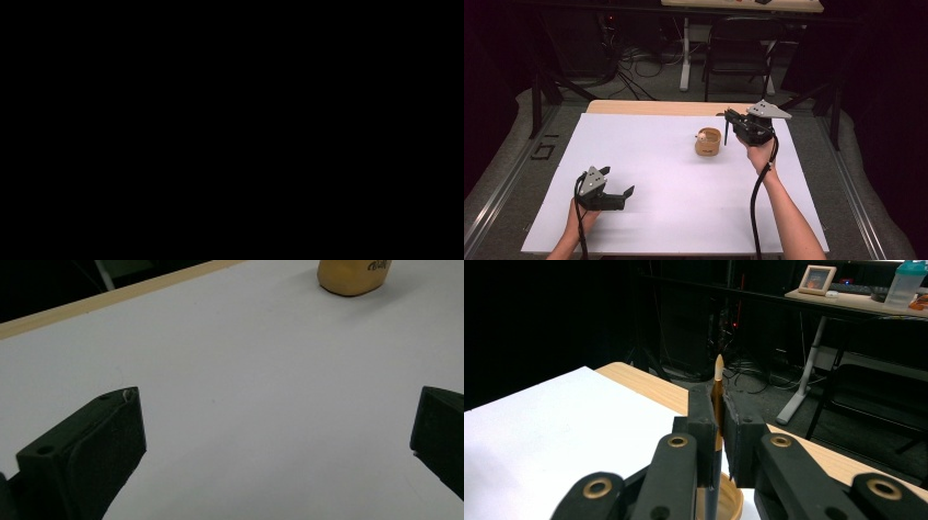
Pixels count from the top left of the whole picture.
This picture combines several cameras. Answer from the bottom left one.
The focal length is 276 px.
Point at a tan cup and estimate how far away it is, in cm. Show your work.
Position in the image: (355, 268)
Edges: (318, 270), (388, 270)
Size in pixels = 388 - 318 = 70 px
Actual size ≈ 7.8 cm
Depth = focal length · actual size / size in pixels = 276 · 7.8 / 70 = 30.8 cm
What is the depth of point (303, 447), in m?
0.179
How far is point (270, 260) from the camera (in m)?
0.416
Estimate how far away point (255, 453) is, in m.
0.177
